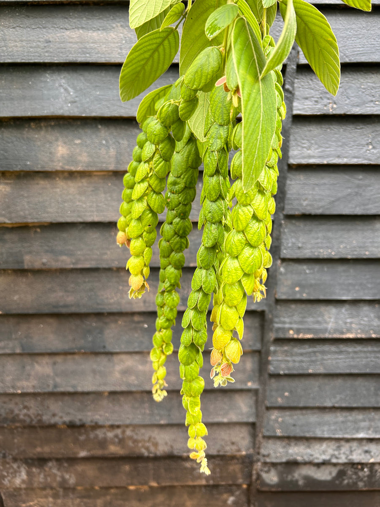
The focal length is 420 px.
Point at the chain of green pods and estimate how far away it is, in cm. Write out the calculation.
Location: (245, 249)
Edges: (220, 383), (273, 41)
Span in the image = sqrt((273 - 220)**2 + (383 - 41)**2) = 346 px
Actual span ~ 21.6 cm
Distance = focal length * actual span / span in the image = 420 * 21.6 / 346 = 26.2 cm
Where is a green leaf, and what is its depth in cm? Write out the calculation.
Location: (253, 101)
Edges: (244, 19), (253, 183)
Span in the image = sqrt((253 - 244)**2 + (183 - 19)**2) = 164 px
Actual span ~ 9.7 cm
Distance = focal length * actual span / span in the image = 420 * 9.7 / 164 = 24.8 cm
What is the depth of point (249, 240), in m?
0.26
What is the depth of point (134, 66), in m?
0.35
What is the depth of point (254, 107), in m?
0.25
